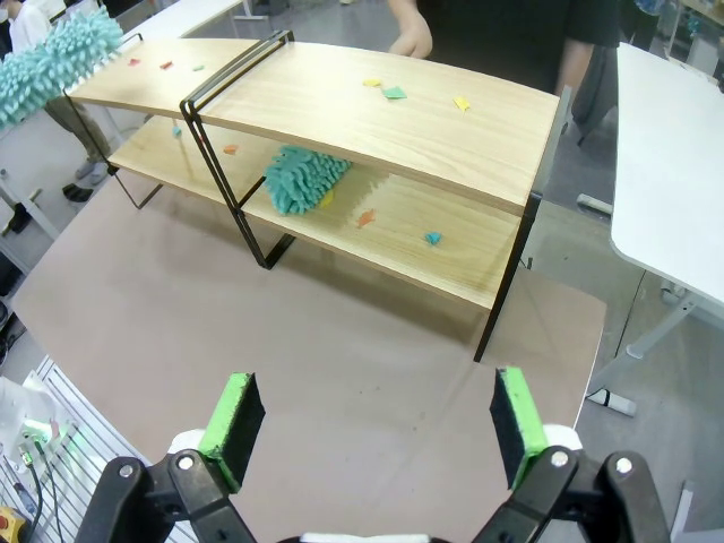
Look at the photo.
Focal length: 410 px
<question>Is the shelves at [453, 126] nearer the camera than the spot at [597, 189], or is it the reverse?</question>
<answer>shelves at [453, 126]</answer>
<question>Tell me how far into the scene the spot at [382, 37] sits, measured from the camera. I need it in millimeters.</question>
<answer>2721</answer>
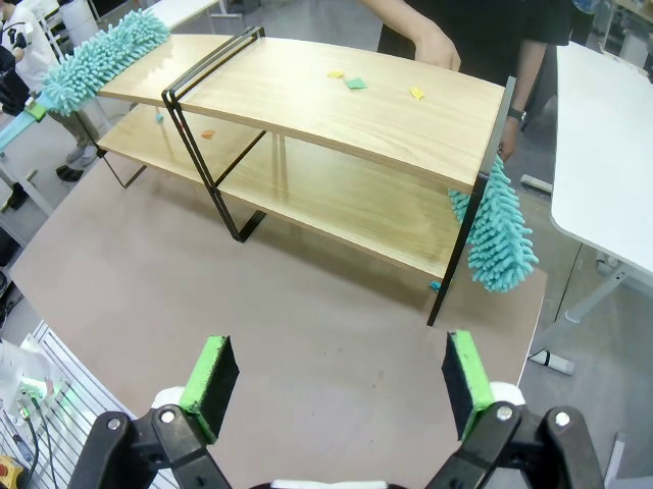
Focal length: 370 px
<question>Is the teal duster at [102, 56] nearer the camera than the shelves at [306, 103], or is it the reverse?</question>
<answer>shelves</answer>
<question>Tell me how far into the scene the spot at [434, 228] sits, measured from the camera. I need it in millimeters.</question>
<answer>519</answer>
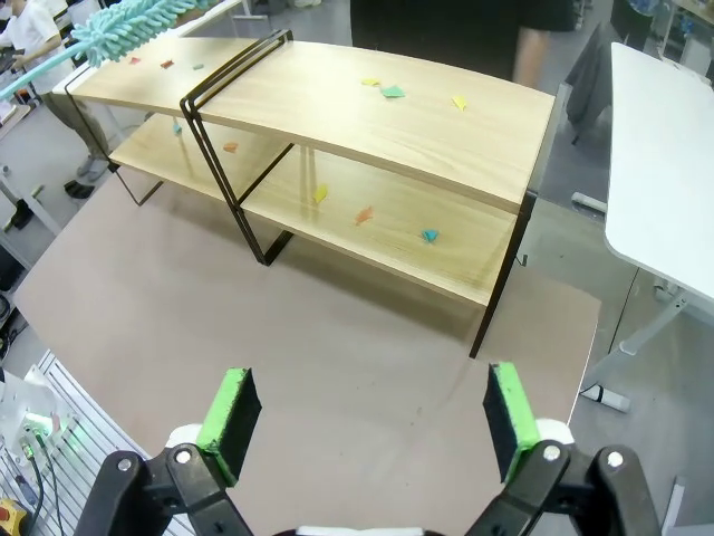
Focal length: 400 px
<question>Is the teal fluffy duster at [123, 28] nearer the camera than the spot at [109, 279], or is it the reverse?</question>
<answer>teal fluffy duster at [123, 28]</answer>
<question>Tell me how far into the scene the shelves at [391, 122] sits, measured from the camera. I need it in millimeters.</question>
<answer>395</answer>
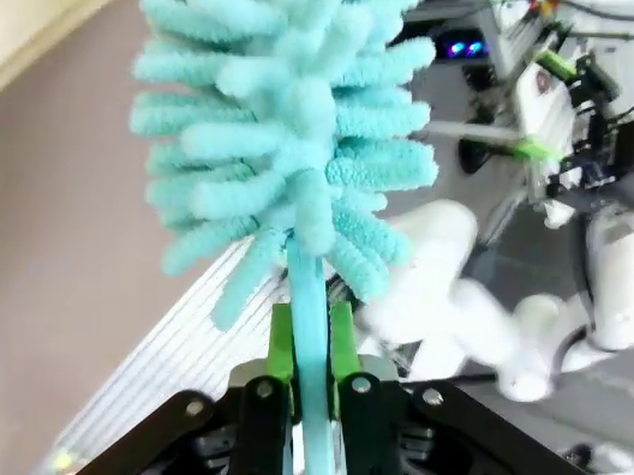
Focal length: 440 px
<question>Is the spot at [449, 55] nearer the camera than the fluffy teal duster at [289, 112], or is it the reverse?</question>
<answer>fluffy teal duster at [289, 112]</answer>
<question>Tell me how far into the scene the spot at [127, 122] sits, measured from the camera. I need it in millimeters.</question>
<answer>533</answer>
